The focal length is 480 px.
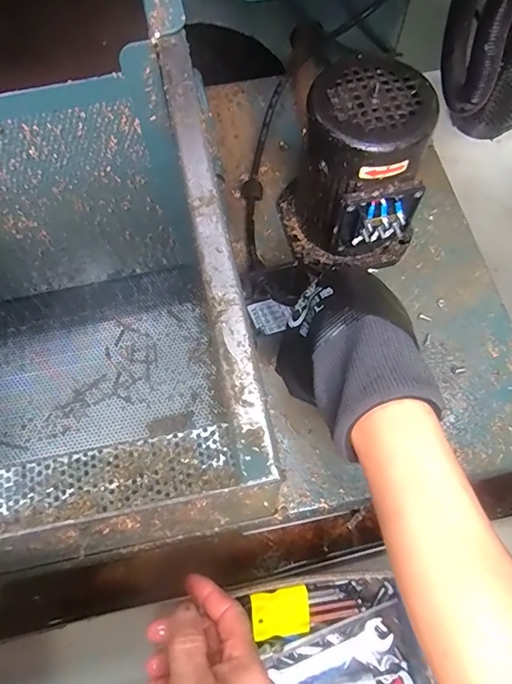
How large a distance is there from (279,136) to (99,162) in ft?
0.913

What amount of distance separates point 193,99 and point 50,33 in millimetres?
294

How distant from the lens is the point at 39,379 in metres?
0.464

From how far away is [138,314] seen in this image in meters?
0.487

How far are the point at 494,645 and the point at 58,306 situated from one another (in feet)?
1.490

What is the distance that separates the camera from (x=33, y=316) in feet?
1.634

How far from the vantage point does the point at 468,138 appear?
849 mm

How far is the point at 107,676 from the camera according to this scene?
0.561 meters

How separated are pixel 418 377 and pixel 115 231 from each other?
263 mm

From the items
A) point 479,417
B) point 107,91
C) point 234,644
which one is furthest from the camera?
point 479,417

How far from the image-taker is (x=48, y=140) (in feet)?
0.987

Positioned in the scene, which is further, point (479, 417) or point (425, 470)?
point (479, 417)

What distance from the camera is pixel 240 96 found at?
0.571 metres

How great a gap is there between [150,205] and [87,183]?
0.050 metres

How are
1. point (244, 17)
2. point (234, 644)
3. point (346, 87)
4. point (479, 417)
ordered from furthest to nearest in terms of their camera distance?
point (244, 17)
point (479, 417)
point (346, 87)
point (234, 644)

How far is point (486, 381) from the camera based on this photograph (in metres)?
0.434

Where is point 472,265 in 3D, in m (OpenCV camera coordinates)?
(0.216, -0.076, 0.478)

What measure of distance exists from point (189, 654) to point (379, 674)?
1.175 ft

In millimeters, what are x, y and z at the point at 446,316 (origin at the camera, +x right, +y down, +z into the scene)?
(182, -24, 456)

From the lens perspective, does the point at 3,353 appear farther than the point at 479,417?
Yes

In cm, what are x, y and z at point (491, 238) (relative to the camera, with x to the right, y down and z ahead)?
(38.0, -16.6, 77.2)

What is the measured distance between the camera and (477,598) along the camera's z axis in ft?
0.740

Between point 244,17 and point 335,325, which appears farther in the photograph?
point 244,17
